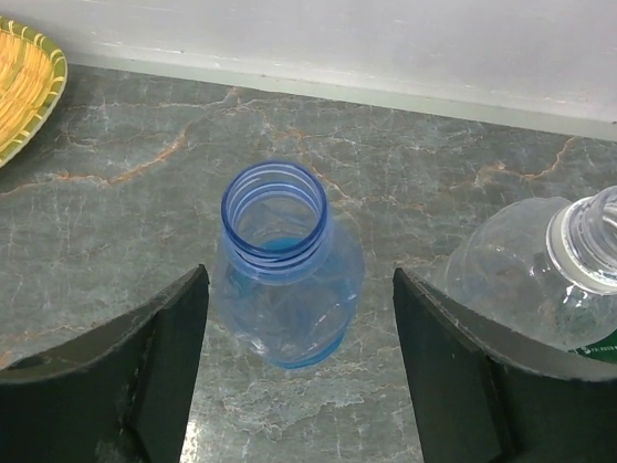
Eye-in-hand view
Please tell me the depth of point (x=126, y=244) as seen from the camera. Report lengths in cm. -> 34.1 centimeters, roughly.
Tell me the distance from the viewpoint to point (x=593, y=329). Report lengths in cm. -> Point (x=593, y=329) sits about 15.9 centimeters away.
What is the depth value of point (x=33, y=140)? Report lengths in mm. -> The depth is 372 millimeters.
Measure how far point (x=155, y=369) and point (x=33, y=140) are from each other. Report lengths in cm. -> They're about 36.2 centimeters apart.
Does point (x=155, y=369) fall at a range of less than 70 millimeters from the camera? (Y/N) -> N
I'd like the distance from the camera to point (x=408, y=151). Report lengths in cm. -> Somewhere near 37.2 centimeters.
